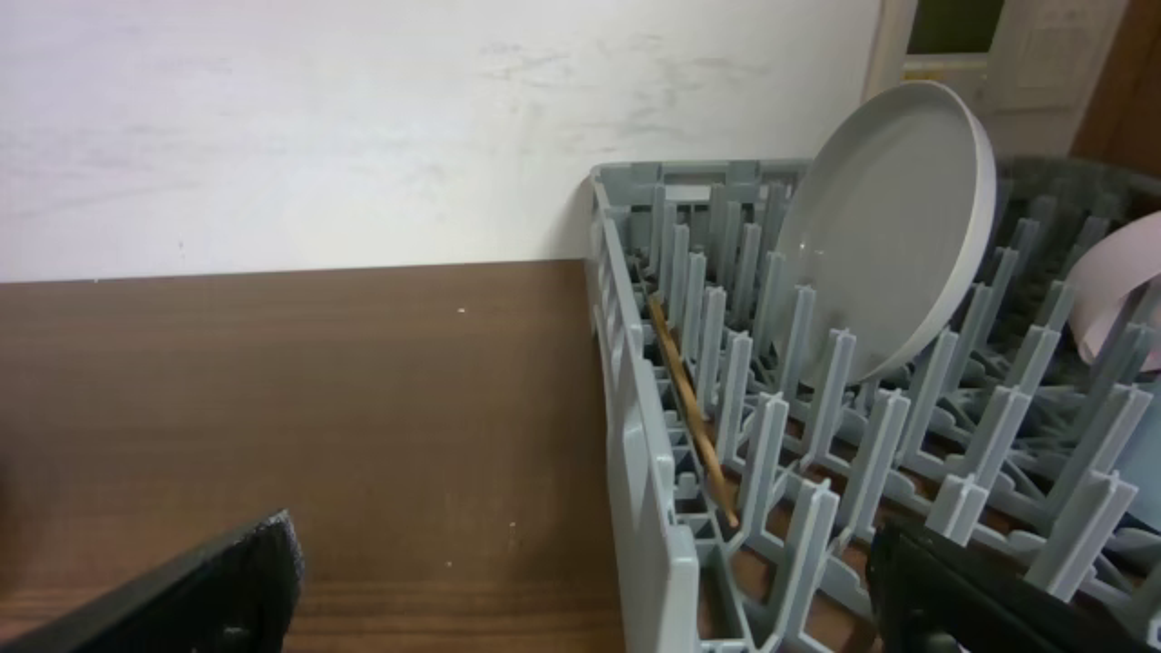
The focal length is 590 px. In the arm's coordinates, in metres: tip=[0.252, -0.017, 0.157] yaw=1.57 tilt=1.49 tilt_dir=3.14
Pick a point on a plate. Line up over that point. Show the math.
Plate: at (889, 227)
Spot straight below the gripper: below the picture
Offset right in the picture ≈ 0.187 m
Offset up in the picture ≈ 0.270 m
Picture right, in the arm's axes = (cos(yaw), sin(yaw)) = (cos(1.57), sin(1.57)) = (0.001, 1.000)
Picture up, in the arm's axes = (-sin(yaw), cos(yaw)) = (-1.000, 0.001)
Move = offset right × picture right + offset up × picture up = 0.187 × (0.001, 1.000) + 0.270 × (-1.000, 0.001) = (-0.270, 0.187) m
Target = tip + move = (0.252, -0.017) + (-0.270, 0.187) = (-0.018, 0.170) m
Distance to move = √((-0.270)² + 0.187²) = 0.328 m
Lined up before the move (within 0.02 m)? 0.328 ≥ 0.02, so no
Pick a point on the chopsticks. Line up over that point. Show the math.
Chopsticks: at (690, 409)
Spot straight below the gripper: below the picture
Offset right in the picture ≈ 0.067 m
Offset up in the picture ≈ 0.226 m
Picture right, in the arm's axes = (cos(yaw), sin(yaw)) = (cos(1.57), sin(1.57)) = (0.001, 1.000)
Picture up, in the arm's axes = (-sin(yaw), cos(yaw)) = (-1.000, 0.001)
Move = offset right × picture right + offset up × picture up = 0.067 × (0.001, 1.000) + 0.226 × (-1.000, 0.001) = (-0.226, 0.067) m
Target = tip + move = (0.252, -0.017) + (-0.226, 0.067) = (0.026, 0.050) m
Distance to move = √((-0.226)² + 0.067²) = 0.236 m
Lined up before the move (within 0.02 m)? 0.236 ≥ 0.02, so no
